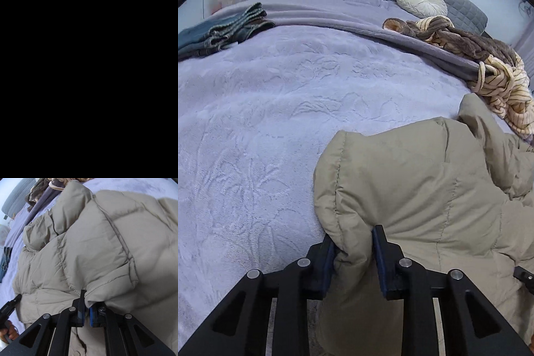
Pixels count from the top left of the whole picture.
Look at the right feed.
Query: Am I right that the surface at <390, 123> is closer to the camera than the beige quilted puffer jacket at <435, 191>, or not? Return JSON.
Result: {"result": false}
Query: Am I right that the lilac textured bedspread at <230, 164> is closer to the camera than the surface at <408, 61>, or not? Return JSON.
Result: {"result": true}
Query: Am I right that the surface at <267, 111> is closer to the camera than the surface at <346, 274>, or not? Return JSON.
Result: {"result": false}
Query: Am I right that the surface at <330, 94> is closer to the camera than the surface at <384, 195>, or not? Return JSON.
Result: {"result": false}
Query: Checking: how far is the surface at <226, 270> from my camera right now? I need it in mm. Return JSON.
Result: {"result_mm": 83}
